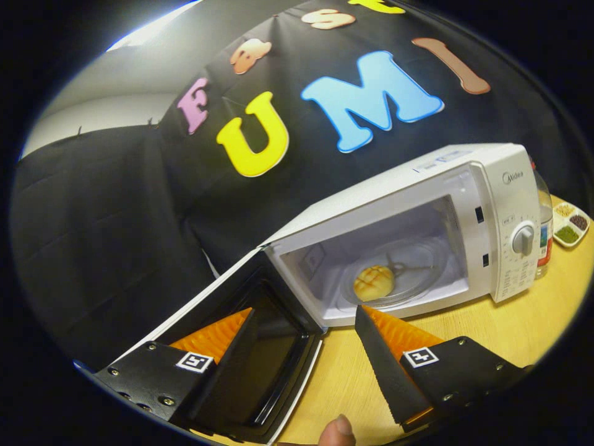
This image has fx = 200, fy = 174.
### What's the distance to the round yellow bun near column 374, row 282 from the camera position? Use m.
0.300m

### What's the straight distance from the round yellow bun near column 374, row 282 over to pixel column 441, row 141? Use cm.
44.2cm

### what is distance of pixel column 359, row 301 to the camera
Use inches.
12.5in

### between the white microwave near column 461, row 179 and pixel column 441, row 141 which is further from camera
pixel column 441, row 141

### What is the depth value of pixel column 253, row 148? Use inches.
25.7in

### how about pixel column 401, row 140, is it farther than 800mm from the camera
no

